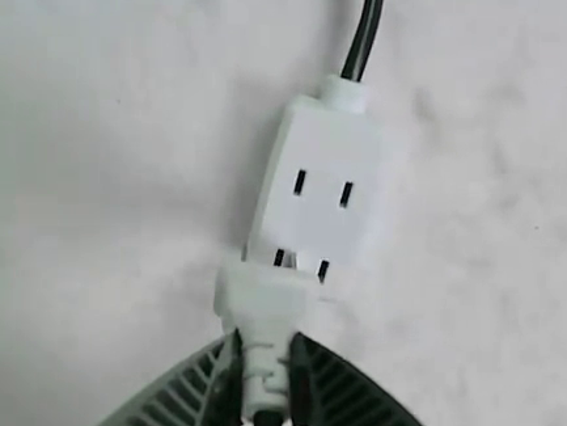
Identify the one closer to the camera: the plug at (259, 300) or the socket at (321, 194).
Closer: the plug
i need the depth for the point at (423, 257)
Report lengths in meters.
I'd estimate 0.170 m.
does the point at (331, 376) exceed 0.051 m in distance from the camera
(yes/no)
Yes.
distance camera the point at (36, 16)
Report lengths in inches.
Looks like 6.1 in.
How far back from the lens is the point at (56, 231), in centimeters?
17.2 cm.
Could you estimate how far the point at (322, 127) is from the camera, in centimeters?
Maybe 15.9 cm.
